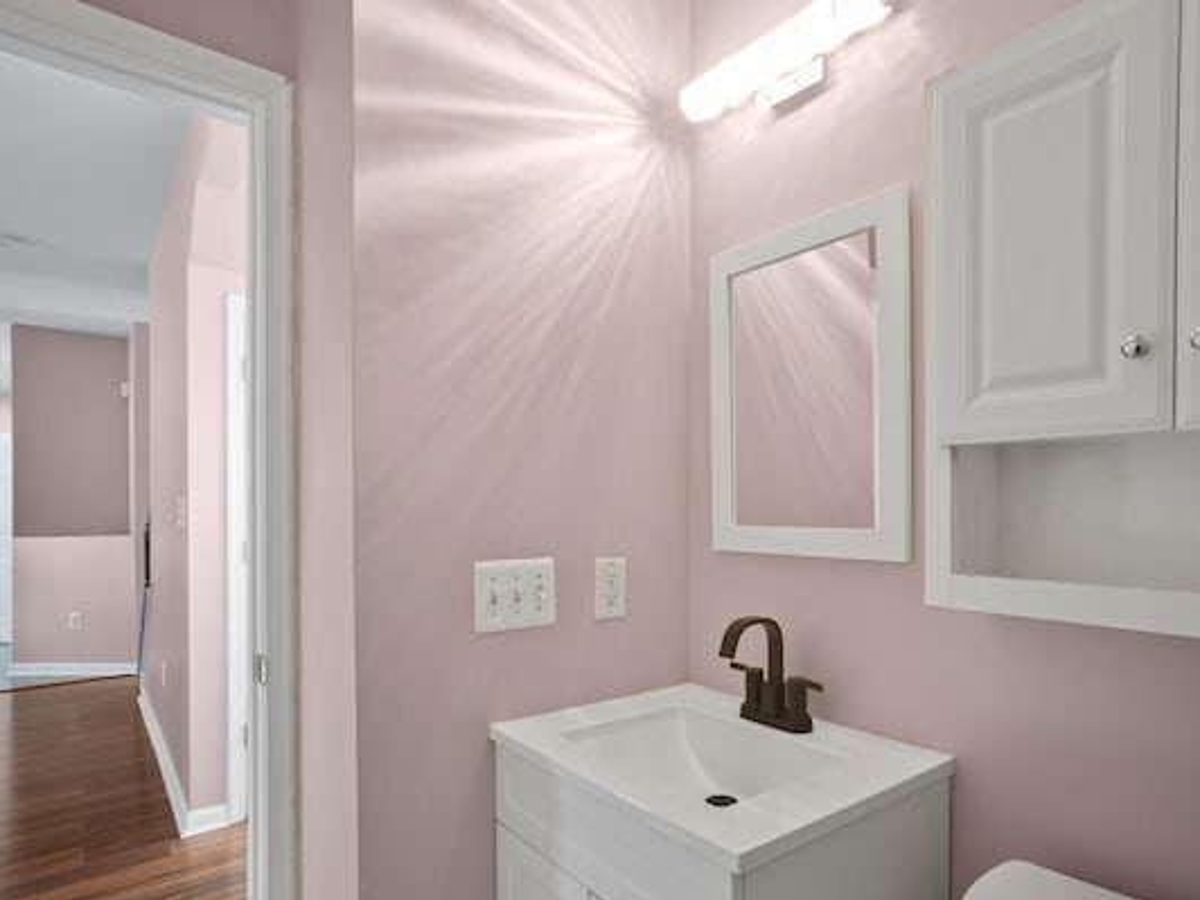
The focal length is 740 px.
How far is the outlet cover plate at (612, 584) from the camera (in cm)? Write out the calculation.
Endpoints: (610, 557), (610, 619)
Physical size ≈ 12.7 cm
Size in the image = 619 - 557 = 62 px
Depth = focal length × physical size / size in the image = 740 × 12.7 / 62 = 151.6 cm
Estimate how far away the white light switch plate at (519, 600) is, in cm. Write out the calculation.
Endpoints: (473, 597), (556, 597)
Physical size ≈ 15.3 cm
Size in the image = 556 - 473 = 83 px
Depth = focal length × physical size / size in the image = 740 × 15.3 / 83 = 136.4 cm
